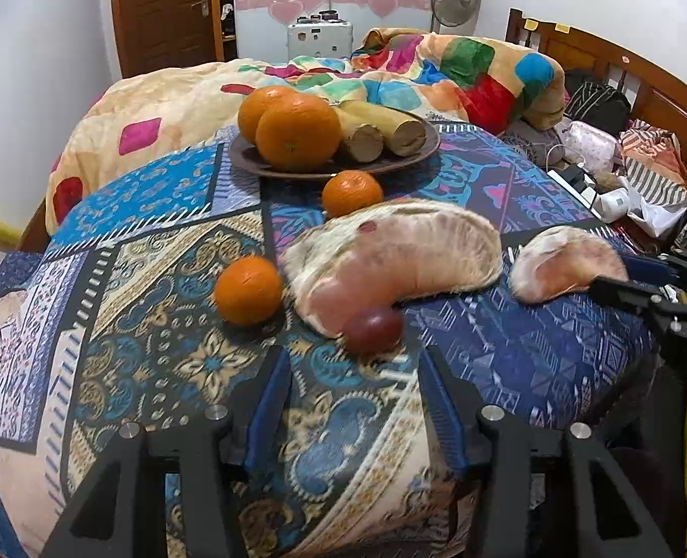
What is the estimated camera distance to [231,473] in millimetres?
58

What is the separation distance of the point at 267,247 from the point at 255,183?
8.2 cm

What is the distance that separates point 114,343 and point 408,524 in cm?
17.2

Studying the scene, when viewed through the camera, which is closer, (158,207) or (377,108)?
(158,207)

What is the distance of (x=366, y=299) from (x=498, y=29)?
198.1 cm

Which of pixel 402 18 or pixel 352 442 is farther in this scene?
pixel 402 18

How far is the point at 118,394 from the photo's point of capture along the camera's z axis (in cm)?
11.6

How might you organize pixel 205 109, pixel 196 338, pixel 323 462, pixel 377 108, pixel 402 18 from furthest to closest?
1. pixel 402 18
2. pixel 205 109
3. pixel 377 108
4. pixel 196 338
5. pixel 323 462

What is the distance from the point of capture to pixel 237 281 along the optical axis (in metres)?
0.133

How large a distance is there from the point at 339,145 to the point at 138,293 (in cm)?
18.2

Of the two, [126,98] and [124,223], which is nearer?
[124,223]

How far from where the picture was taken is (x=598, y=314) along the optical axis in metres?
0.140

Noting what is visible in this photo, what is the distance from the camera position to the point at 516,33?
3.492 ft

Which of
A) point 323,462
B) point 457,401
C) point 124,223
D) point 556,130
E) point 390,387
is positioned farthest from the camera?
point 556,130

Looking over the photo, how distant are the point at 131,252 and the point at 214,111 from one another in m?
0.409

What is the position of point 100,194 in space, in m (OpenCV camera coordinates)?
(-0.269, -0.091, 0.254)

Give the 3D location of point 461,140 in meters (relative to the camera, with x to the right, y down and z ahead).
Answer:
(0.128, -0.152, 0.298)

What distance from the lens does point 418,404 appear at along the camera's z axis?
0.114m

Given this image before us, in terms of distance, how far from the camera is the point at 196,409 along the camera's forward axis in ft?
0.376

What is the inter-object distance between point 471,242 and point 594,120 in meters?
1.057

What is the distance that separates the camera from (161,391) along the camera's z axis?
11.9cm

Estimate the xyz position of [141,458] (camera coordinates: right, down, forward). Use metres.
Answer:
(-0.049, 0.043, 0.053)

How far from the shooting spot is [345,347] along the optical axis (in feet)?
0.447
